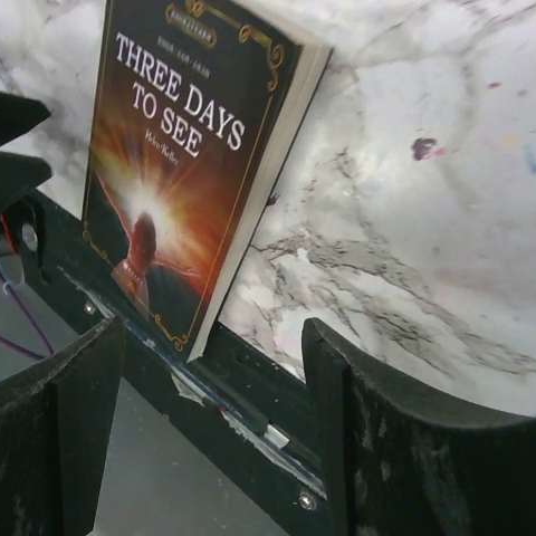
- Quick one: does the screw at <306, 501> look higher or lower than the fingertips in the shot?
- lower
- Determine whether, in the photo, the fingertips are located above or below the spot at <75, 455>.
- above
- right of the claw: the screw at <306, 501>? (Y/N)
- Y
